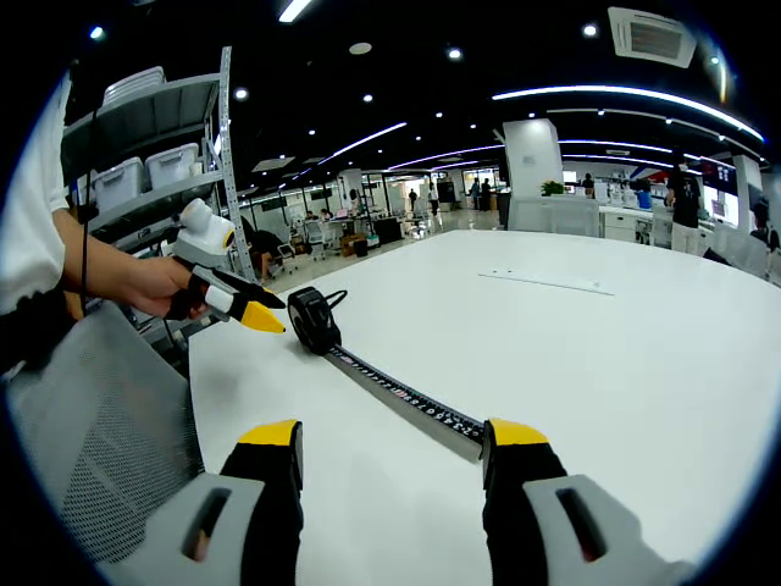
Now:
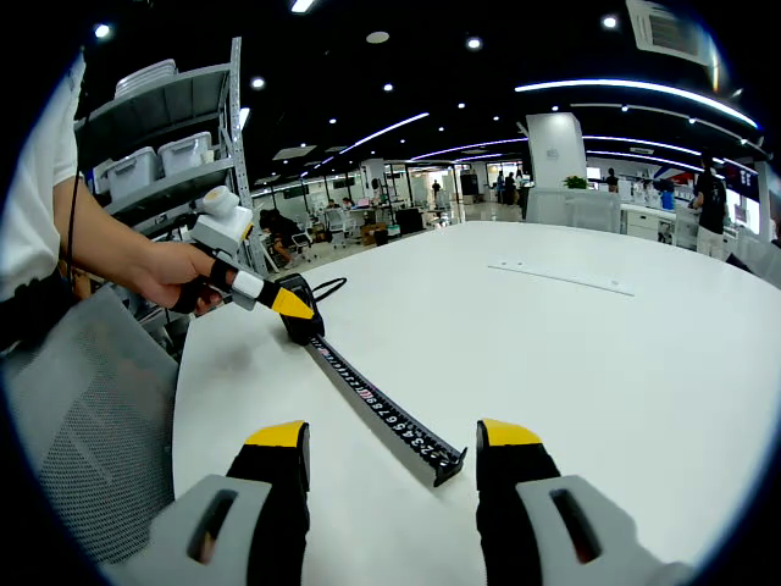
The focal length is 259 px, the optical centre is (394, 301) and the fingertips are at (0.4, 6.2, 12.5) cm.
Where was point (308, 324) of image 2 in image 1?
[324, 334]
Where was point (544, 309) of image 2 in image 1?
[535, 311]
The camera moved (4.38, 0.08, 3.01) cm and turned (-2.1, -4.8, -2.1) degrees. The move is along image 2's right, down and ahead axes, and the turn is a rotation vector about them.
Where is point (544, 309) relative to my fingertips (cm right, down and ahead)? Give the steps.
In image 1: (535, 311)
Lens distortion: noticeable, but triangulation still works here
Corrected for the turn = (535, 311) rotated by (2.1, 4.8, 2.1) degrees = (564, 308)
Disparity in x = 564 - 544 = 20 px
Pixels from centre = 564 - 394 = 170 px
Depth = (focal length · move right - pixels from centre · move ahead) / disparity = (259 · 4.38 - 170 · 3.01) / 20 = (1134.42 - 511.7) / 20 = 622.72 / 20 = 31.1 cm
Right of the camera ≈ 20.6 cm
Down from the camera ≈ 1.1 cm
From the fingertips = (right, down, depth) - fingertips = (20.6, 1.1, 31.1) - (0.4, 6.2, 12.5) = (20.2, -5.1, 18.6) cm
Between the fingers? no
